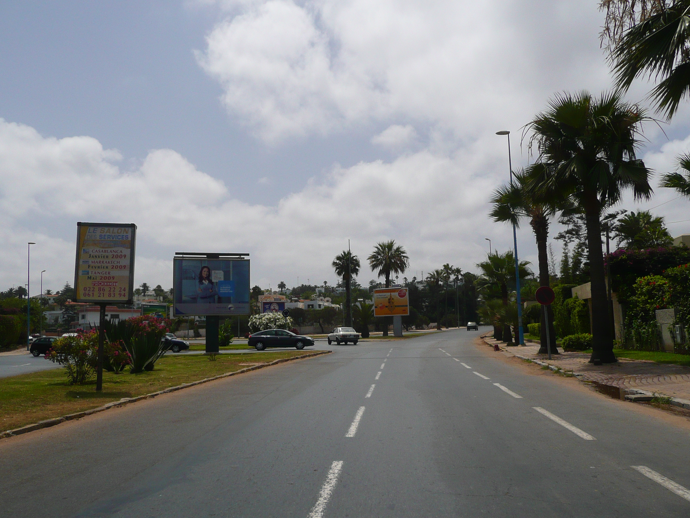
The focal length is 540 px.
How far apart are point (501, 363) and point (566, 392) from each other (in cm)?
915

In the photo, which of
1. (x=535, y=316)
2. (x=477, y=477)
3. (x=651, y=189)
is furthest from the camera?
(x=535, y=316)

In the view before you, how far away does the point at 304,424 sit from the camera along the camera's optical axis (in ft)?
28.5

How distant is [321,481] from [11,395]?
35.3 feet

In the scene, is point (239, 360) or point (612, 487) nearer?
point (612, 487)

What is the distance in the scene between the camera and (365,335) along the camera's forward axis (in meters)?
68.1

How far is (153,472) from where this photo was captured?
6.02 m

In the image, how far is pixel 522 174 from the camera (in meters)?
22.4

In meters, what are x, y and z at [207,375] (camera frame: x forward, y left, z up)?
(18.31, 4.72, -3.98)

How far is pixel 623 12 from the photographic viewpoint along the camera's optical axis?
30.9 feet

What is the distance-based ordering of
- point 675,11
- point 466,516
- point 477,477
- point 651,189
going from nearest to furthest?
point 466,516, point 477,477, point 675,11, point 651,189

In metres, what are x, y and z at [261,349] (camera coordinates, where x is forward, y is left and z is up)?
(40.02, 6.24, -6.78)

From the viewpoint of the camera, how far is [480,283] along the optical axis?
141 feet

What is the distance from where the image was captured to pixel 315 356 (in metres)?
29.9

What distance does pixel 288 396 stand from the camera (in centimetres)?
1240

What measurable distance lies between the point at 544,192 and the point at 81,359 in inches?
622

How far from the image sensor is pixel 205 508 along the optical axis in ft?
15.6

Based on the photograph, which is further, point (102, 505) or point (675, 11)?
point (675, 11)

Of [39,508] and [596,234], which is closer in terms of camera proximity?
[39,508]

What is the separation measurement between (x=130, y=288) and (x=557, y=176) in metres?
14.1

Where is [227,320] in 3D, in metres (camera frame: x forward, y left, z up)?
(55.08, 12.10, -6.36)

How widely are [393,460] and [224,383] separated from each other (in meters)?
10.6

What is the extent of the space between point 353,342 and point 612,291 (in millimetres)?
28612
